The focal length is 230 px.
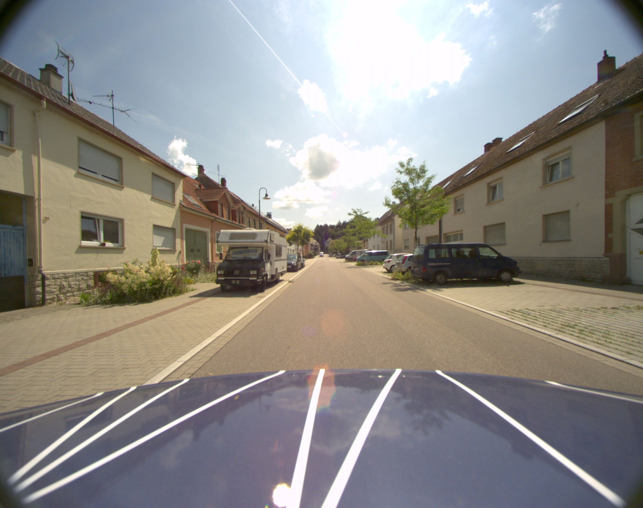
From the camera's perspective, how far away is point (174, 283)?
29.1ft

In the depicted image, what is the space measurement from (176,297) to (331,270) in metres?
14.7

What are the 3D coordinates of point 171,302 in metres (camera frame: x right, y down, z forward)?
(-5.53, 1.67, 8.24)

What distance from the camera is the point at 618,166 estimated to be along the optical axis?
9225 mm

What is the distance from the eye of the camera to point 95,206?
927cm

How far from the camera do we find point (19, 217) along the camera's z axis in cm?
718

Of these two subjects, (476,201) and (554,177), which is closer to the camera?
(554,177)

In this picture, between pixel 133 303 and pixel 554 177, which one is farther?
pixel 554 177

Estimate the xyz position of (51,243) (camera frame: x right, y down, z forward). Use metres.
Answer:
(-9.34, -0.46, 7.76)

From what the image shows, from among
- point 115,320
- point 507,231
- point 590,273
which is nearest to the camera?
point 115,320

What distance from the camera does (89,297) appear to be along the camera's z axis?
7497 mm

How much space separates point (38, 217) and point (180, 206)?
7.37 meters

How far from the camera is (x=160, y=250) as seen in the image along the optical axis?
42.6 ft

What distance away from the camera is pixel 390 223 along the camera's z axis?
131 ft

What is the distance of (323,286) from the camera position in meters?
11.4

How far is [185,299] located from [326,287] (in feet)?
20.1

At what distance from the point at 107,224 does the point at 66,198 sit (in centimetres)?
369

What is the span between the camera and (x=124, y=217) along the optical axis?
34.6ft

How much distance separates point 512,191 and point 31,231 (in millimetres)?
22826

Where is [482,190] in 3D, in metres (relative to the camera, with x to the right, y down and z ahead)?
(12.07, -5.02, 17.07)

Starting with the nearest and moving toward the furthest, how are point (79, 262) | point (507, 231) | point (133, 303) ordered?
point (133, 303) → point (79, 262) → point (507, 231)

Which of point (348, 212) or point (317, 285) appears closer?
point (317, 285)

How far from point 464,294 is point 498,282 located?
153 inches
